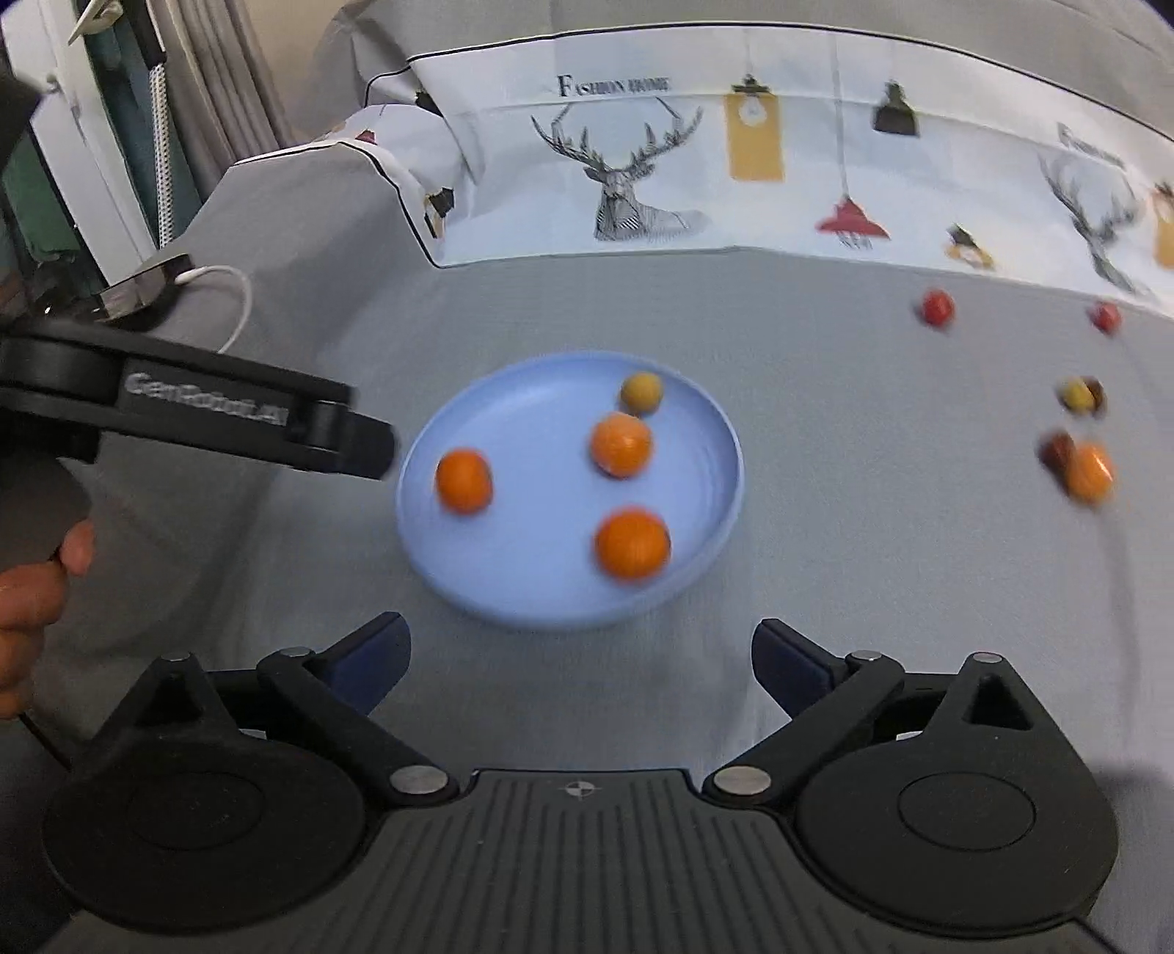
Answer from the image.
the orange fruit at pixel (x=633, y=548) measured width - 3.7 centimetres
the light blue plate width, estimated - 19.4 centimetres
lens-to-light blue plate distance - 29.2 centimetres
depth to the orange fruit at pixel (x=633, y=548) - 26.2 centimetres
